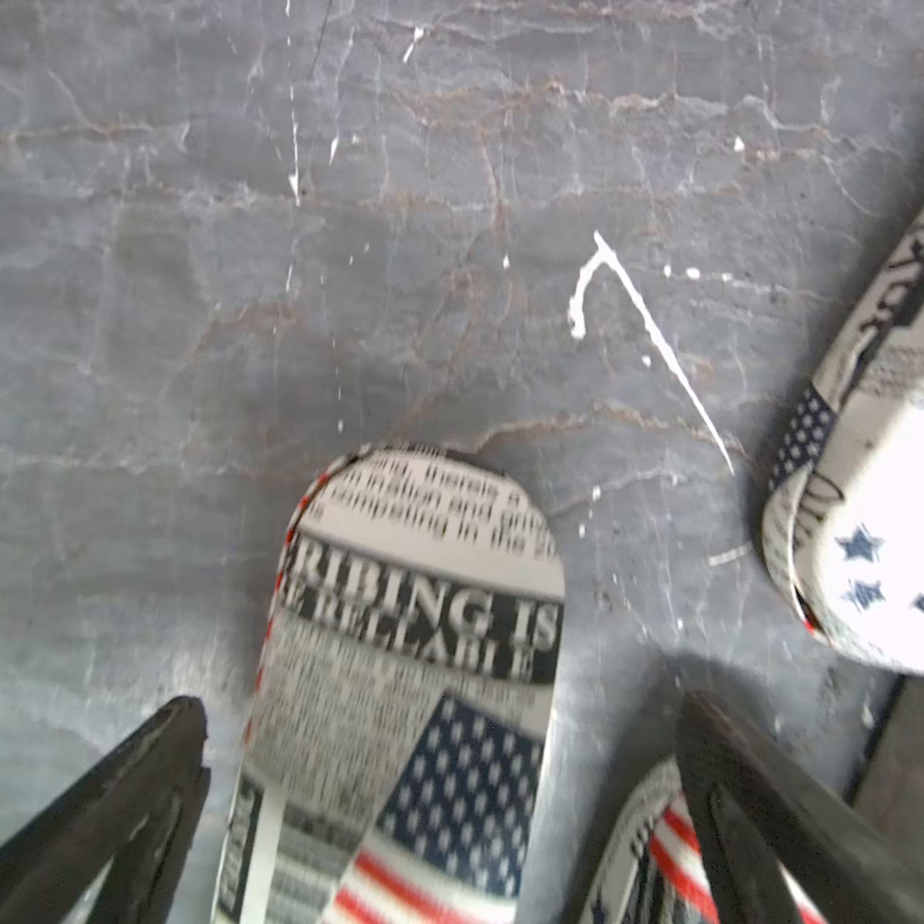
Please estimate the fingertips' distance from the flag-print newspaper case at pixel (396, 736). (in cm)
1.1

